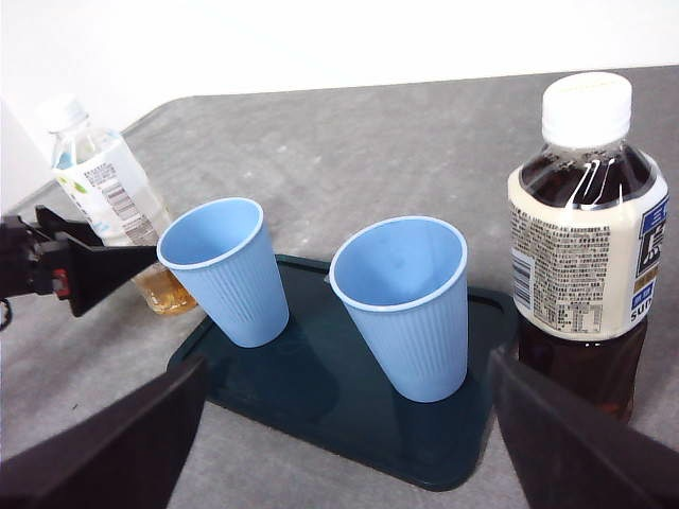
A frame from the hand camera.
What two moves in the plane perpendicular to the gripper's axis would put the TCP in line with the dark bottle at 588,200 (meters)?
right 0.092 m, up 0.024 m
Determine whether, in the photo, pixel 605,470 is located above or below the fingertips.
below
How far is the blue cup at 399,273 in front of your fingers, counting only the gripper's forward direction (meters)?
0.202 m
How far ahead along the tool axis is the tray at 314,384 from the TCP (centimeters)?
19.7 cm
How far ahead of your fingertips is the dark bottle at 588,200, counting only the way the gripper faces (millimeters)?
76 mm
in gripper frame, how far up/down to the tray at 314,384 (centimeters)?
down 15.2 cm
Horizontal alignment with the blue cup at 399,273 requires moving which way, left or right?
right
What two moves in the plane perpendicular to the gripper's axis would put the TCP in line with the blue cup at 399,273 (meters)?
right 0.036 m, down 0.062 m
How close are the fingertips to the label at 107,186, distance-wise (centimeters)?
32.2 cm
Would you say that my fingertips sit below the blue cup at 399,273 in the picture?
yes
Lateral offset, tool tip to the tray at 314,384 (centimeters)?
left 2.6 cm
